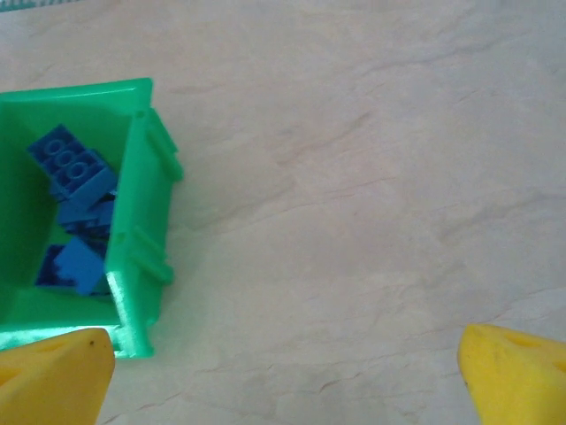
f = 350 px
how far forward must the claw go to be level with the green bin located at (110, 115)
about 19.8 cm
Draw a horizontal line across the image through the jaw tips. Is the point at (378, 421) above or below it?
below
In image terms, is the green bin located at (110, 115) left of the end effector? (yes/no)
yes
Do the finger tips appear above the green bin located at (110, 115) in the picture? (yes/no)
no
